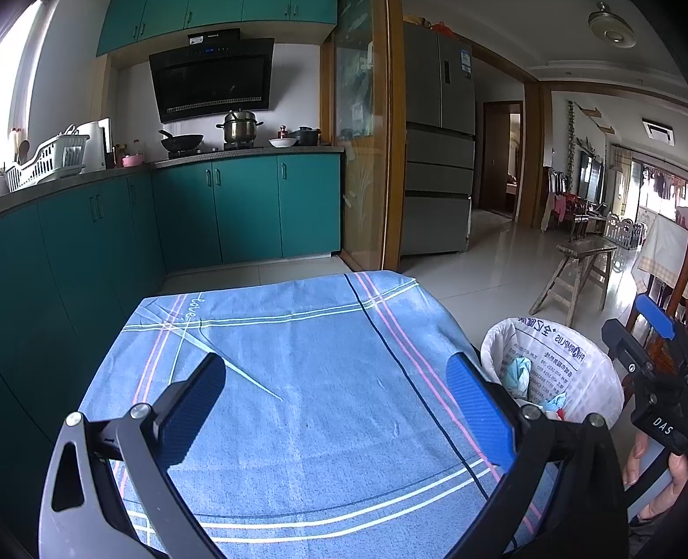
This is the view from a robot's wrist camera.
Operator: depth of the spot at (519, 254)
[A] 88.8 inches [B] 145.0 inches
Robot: A
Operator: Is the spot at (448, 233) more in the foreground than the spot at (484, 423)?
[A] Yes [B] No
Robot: B
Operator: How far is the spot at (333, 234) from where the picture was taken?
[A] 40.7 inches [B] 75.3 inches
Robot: B
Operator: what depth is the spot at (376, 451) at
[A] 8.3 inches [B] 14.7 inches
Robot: A
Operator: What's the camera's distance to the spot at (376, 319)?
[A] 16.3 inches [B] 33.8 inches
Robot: A
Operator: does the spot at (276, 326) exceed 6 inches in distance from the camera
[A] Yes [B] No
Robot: A
